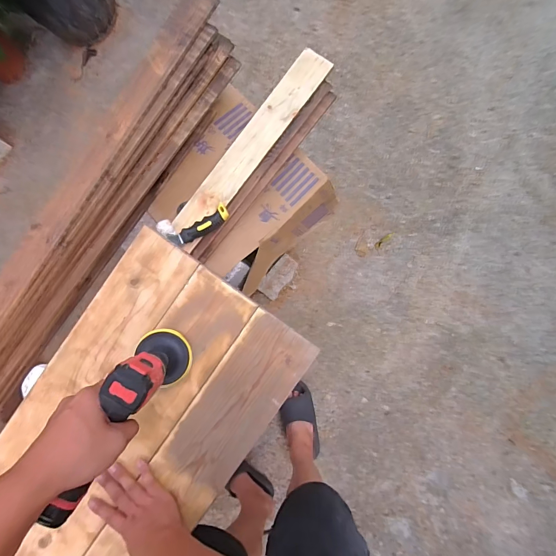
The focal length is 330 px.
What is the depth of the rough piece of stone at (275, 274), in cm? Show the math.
Endpoints: (294, 259), (264, 295)
True size ≈ 18.0 cm
Size in the image = √((294 − 264)² + (295 − 259)²) = 47 px
Depth = focal length × true size ÷ size in the image = 330 × 18.0 ÷ 47 = 126.4 cm
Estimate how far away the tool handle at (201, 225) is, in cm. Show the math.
Endpoints: (172, 242), (227, 209)
True size ≈ 14.4 cm
Size in the image = √((227 − 172)² + (242 − 209)²) = 64 px
Depth = focal length × true size ÷ size in the image = 330 × 14.4 ÷ 64 = 74.2 cm
